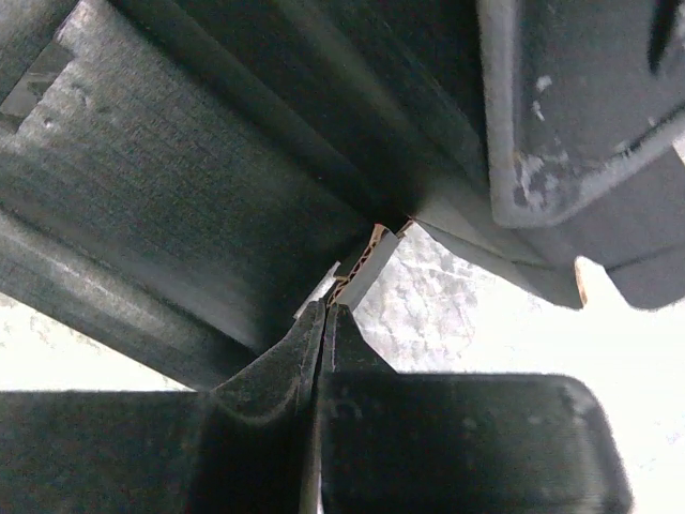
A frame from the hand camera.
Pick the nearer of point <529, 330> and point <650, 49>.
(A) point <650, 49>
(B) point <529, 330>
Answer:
(A)
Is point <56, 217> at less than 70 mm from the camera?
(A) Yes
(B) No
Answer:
(B)
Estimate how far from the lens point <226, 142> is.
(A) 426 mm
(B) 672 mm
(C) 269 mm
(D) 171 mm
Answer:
(D)
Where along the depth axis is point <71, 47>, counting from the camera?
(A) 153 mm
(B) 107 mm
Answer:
(A)
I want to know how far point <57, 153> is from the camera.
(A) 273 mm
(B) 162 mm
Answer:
(B)
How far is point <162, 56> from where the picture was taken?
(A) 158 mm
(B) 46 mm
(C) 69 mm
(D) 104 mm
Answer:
(A)
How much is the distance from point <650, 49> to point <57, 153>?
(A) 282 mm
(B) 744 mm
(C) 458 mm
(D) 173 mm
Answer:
(D)
